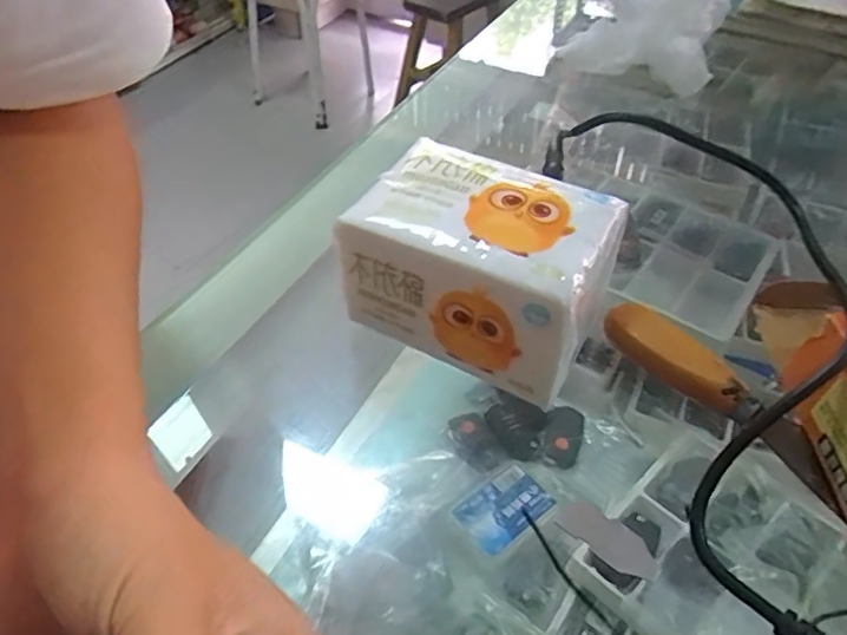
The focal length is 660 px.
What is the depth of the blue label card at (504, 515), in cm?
58.1
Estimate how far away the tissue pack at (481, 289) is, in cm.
32.4
